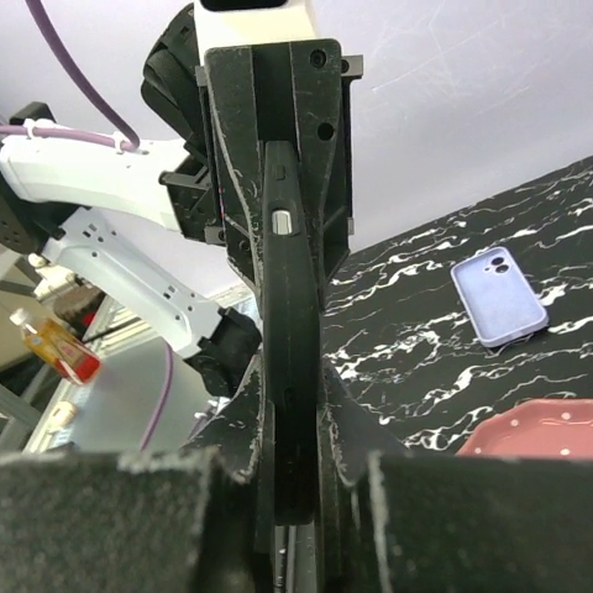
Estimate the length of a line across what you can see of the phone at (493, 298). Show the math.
Physical size ≈ 7.8 cm
Edges: (466, 311), (528, 283)
Size in pixels = √((528 - 466)² + (311 - 283)²) = 68 px
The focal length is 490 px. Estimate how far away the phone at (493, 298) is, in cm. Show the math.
Depth = focal length × physical size / size in pixels = 490 × 7.8 / 68 = 56.2 cm
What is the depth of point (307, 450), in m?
0.109
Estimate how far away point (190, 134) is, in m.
0.331
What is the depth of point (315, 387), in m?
0.104
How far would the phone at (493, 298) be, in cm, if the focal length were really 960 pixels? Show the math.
Depth = focal length × physical size / size in pixels = 960 × 7.8 / 68 = 110.1 cm
